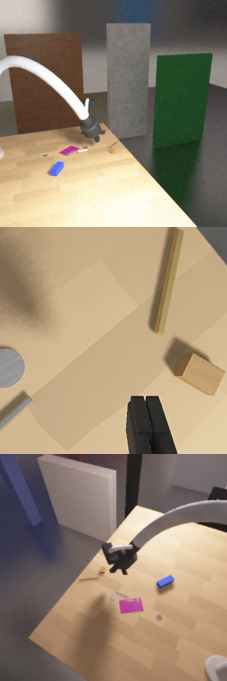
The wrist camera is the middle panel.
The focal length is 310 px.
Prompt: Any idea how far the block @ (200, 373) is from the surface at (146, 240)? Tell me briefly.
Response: Somewhere around 105 millimetres.

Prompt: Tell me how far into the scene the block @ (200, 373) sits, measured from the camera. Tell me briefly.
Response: Roughly 215 millimetres.

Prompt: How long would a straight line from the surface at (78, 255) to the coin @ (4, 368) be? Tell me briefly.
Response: They're about 94 millimetres apart.

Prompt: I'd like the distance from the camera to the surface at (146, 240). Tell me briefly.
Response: Looks like 229 millimetres.

